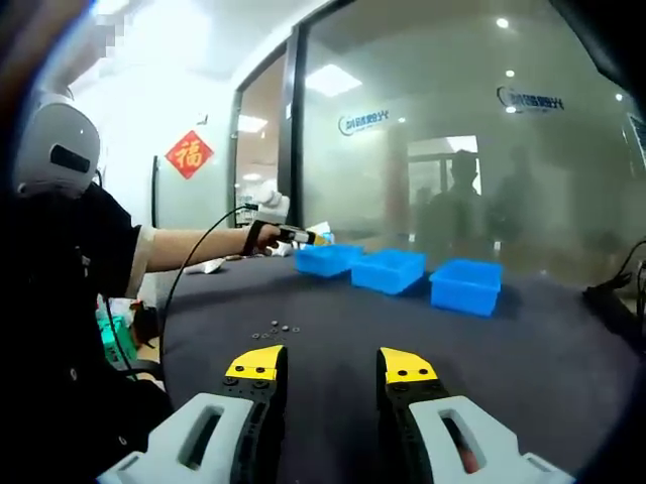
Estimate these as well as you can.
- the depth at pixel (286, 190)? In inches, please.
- Approx. 40.9 in
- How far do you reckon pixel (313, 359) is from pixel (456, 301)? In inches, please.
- Approx. 9.3 in
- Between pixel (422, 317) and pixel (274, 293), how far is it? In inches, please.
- Approx. 10.8 in
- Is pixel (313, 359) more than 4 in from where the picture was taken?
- Yes
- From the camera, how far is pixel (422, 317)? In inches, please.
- Approx. 11.4 in
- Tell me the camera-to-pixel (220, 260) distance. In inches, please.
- Approx. 21.9 in
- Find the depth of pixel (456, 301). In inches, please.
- Approx. 11.4 in
